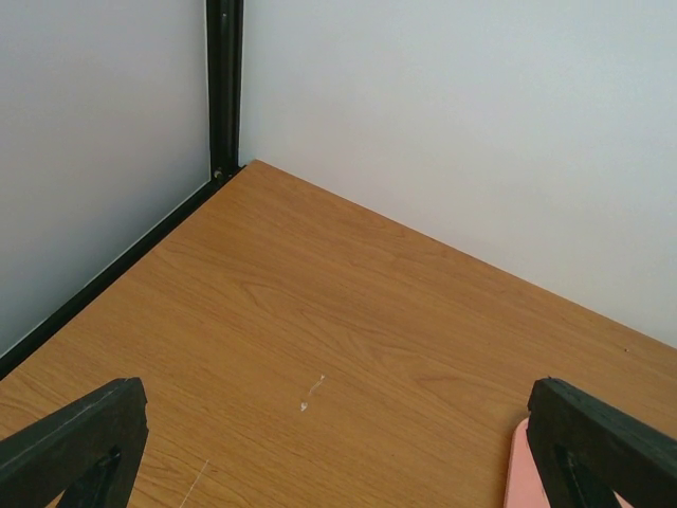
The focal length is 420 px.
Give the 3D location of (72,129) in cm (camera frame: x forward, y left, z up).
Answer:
(36.4, 23.3, 11.3)

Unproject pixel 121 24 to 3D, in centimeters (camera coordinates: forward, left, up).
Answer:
(36.4, 19.0, 20.6)

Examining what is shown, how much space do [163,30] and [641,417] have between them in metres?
0.632

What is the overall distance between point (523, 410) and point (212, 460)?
0.294 m

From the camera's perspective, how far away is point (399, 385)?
0.395 m

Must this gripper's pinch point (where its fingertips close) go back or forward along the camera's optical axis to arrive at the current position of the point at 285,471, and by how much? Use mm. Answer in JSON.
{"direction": "forward", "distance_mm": 228}

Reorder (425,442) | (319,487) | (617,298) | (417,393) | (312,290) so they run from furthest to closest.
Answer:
(617,298), (312,290), (417,393), (425,442), (319,487)

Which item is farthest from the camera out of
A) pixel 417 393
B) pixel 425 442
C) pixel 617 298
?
pixel 617 298

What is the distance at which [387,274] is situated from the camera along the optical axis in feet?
1.608

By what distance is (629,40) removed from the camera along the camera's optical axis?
0.347m

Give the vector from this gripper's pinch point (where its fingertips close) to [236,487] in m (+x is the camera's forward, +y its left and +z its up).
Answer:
(0.214, 0.075, -0.139)

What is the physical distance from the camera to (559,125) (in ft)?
1.340

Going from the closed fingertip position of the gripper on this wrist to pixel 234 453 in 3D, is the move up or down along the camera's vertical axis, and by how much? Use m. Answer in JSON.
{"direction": "down", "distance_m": 0.121}

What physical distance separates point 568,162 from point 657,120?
3.09 inches

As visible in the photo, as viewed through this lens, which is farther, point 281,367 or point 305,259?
point 305,259

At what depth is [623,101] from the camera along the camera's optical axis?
375 millimetres

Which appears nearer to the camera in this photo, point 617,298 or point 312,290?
point 312,290

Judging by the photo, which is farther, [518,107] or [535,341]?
[535,341]

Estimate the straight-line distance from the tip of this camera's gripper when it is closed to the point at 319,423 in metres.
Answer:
0.282

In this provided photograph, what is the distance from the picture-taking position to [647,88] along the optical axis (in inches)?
14.22

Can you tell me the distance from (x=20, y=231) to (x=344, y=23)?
0.369m

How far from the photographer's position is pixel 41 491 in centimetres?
6.3

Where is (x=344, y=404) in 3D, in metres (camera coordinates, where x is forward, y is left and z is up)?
(0.371, -0.009, -0.133)

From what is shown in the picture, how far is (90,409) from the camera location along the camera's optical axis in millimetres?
76

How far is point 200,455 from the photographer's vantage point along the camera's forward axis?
0.318 meters

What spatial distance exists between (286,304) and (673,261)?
0.421m

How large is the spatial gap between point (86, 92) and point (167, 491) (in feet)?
1.103
